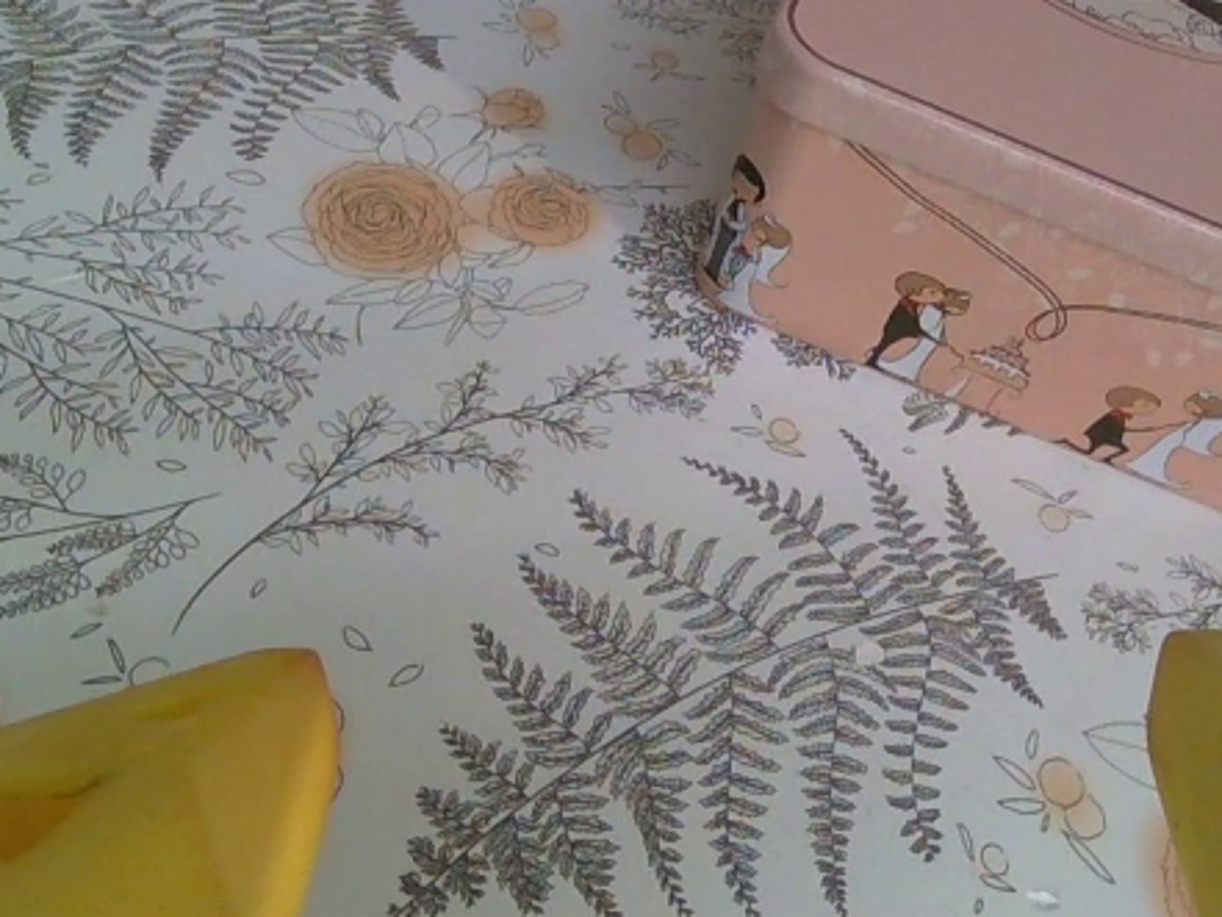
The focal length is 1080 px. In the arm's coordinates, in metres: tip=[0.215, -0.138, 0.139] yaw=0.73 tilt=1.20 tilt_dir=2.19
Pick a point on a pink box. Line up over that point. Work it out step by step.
Pink box: at (1104, 167)
Going straight down, the gripper lands: below the image
Gap right in the image ≈ 0.094 m
Gap up in the image ≈ 0.138 m
Image right, in the arm's axes = (cos(yaw), sin(yaw)) = (cos(0.73), sin(0.73)) = (0.745, 0.667)
Image up, in the arm's axes = (-sin(yaw), cos(yaw)) = (-0.667, 0.745)
Move = gap right × image right + gap up × image up = 0.094 × (0.745, 0.667) + 0.138 × (-0.667, 0.745) = (-0.022, 0.166) m
Goal = tip + move = (0.215, -0.138) + (-0.022, 0.166) = (0.193, 0.028) m
Distance to move = √((-0.022)² + 0.166²) = 0.167 m
Already lined up (within 0.02 m)? 0.167 ≥ 0.02, so no
